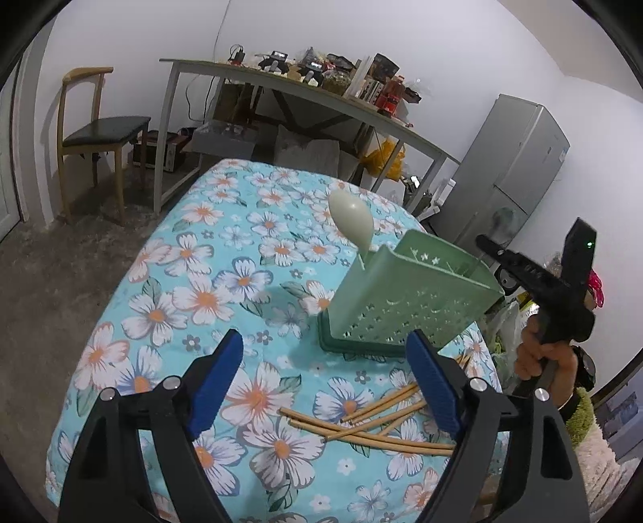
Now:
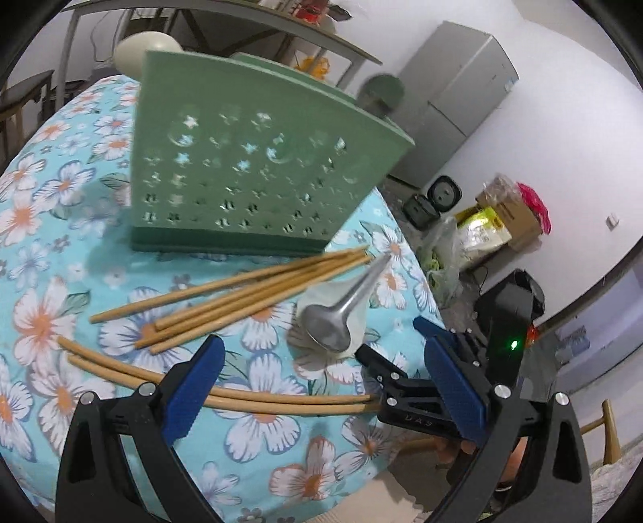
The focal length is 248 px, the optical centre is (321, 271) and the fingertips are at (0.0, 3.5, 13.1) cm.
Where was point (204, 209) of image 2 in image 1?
[382, 332]
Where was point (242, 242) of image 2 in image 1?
[395, 350]
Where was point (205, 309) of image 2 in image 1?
[388, 399]
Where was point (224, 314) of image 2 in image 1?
[395, 401]
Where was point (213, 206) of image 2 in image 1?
[389, 332]
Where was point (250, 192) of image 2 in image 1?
[413, 325]
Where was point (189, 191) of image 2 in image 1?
[380, 324]
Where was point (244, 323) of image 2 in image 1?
[400, 403]
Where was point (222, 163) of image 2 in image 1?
[406, 312]
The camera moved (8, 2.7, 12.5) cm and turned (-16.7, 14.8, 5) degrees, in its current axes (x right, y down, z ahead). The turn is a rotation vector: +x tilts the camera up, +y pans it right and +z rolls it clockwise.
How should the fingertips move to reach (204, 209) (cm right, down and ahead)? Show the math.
In image 1: (382, 332)
Lens distortion: too large to triangulate
Depth: about 15.0 cm
Right of the camera: about -7.9 cm
Down from the camera: about -4.2 cm
From the fingertips = (right, down, depth) - fingertips = (-7.9, -4.2, 15.0) - (0.0, 3.5, 13.1) = (-7.9, -7.7, 1.9) cm
Is that point where the fingertips would close? no
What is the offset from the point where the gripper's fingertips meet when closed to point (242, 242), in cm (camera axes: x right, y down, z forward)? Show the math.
In image 1: (395, 350)
Lens distortion: too large to triangulate
Depth: about 19.1 cm
Right of the camera: about -6.3 cm
Down from the camera: about -2.3 cm
From the fingertips = (right, down, depth) - fingertips = (-6.3, -2.3, 19.1) - (0.0, 3.5, 13.1) = (-6.3, -5.8, 6.0) cm
Is that point where the fingertips would close? no
